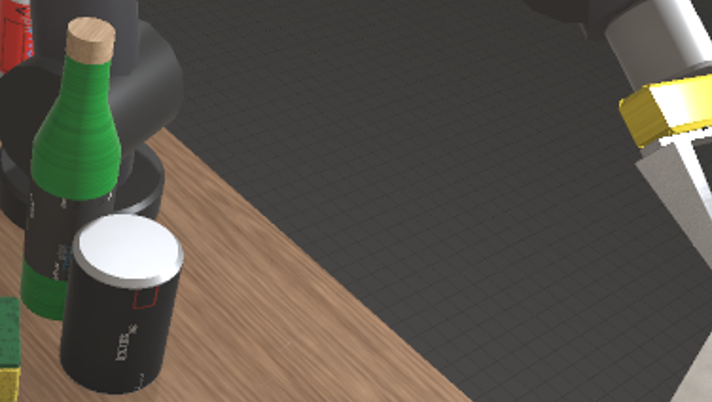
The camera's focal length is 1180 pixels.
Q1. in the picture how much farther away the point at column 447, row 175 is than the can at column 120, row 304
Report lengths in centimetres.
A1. approximately 194 centimeters

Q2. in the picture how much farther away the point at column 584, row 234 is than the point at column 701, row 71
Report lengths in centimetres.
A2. approximately 187 centimeters

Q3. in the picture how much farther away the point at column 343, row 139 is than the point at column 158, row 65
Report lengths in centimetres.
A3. approximately 179 centimeters

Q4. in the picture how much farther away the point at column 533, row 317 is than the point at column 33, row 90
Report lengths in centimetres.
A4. approximately 150 centimeters

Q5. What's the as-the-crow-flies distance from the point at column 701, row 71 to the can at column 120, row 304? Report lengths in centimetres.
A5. approximately 40 centimeters

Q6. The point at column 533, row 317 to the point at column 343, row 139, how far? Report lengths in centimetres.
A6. approximately 64 centimeters

